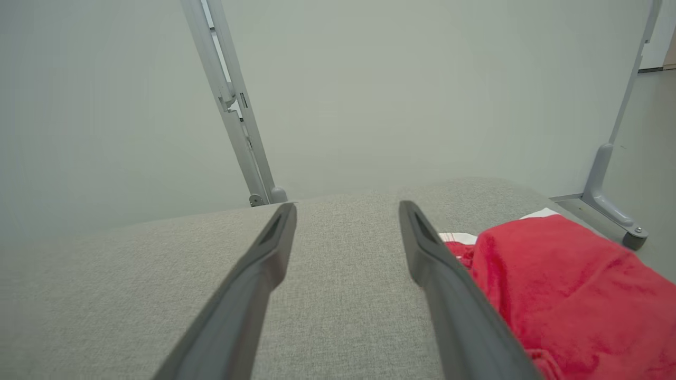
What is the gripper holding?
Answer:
The gripper isn't holding anything; its fingers are open and empty.
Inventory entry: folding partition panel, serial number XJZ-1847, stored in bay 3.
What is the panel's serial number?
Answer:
The panel's serial number is XJZ-1847.
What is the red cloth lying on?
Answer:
The red cloth is lying on a grey, fabric-like surface.
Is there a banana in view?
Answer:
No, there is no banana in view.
What's the camera depth reading for point (98, 210)? (Unit: centimetres) Round it.
Answer:
~73 centimeters
